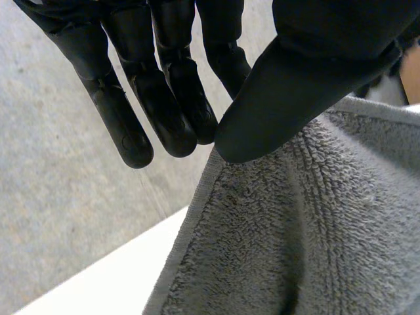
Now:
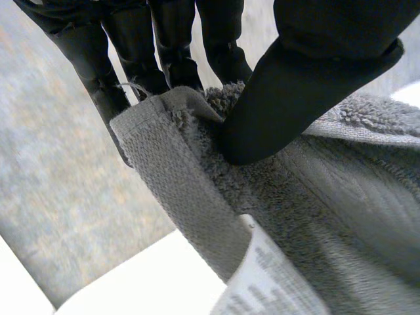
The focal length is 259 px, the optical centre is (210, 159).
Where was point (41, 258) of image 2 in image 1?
out of view
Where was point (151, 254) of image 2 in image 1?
[46, 297]
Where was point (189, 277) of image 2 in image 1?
out of view
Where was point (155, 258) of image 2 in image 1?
[48, 301]
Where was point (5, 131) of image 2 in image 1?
out of view
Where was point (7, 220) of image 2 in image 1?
out of view
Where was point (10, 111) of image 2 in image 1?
out of view
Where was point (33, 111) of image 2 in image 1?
out of view
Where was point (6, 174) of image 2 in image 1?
out of view
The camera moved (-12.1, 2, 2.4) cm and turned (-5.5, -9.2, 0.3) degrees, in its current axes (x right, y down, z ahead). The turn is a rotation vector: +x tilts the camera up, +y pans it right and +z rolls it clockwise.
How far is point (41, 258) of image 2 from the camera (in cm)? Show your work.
Same point in image 1: out of view, so can't triangulate
Estimated depth ~ 59.0 cm
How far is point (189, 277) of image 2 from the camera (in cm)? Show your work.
Same point in image 1: out of view, so can't triangulate
Estimated depth ~ 45.1 cm
